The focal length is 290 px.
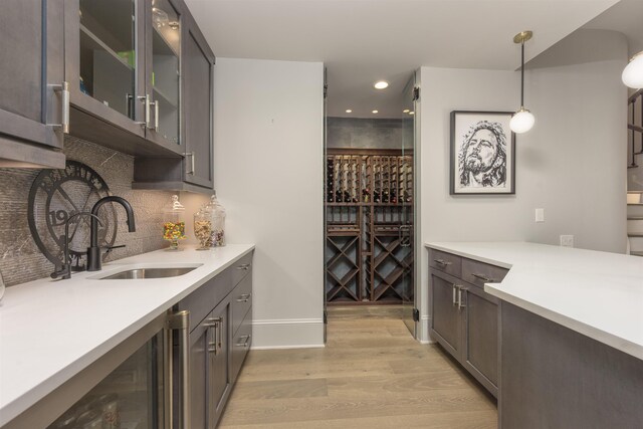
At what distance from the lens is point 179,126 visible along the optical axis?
1.71 m

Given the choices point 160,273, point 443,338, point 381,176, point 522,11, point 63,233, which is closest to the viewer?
point 63,233

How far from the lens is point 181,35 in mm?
1682

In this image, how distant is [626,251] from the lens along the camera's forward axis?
254 cm

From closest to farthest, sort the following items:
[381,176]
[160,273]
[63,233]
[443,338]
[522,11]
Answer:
[63,233] → [160,273] → [522,11] → [443,338] → [381,176]

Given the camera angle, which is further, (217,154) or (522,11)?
(217,154)

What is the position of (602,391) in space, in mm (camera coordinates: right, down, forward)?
(652, 410, 668)

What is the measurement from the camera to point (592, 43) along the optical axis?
2.50m

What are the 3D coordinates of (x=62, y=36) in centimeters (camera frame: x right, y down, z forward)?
(-75, -52, 84)

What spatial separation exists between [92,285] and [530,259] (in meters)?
1.98

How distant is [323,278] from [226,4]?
6.67ft

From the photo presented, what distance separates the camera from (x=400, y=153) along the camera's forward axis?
3.79m

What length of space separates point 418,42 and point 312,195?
1.39 meters

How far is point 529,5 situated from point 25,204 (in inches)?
107

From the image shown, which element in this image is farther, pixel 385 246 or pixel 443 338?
pixel 385 246

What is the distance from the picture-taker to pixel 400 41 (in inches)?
83.0

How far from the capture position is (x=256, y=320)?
94.3 inches

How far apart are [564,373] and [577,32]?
3.07 metres

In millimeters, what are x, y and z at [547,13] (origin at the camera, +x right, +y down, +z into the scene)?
(1412, -1258, 1804)

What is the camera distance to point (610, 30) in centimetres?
246

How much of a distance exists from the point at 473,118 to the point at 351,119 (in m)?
1.68

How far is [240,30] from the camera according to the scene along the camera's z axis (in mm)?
1990

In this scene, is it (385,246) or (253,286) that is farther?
(385,246)
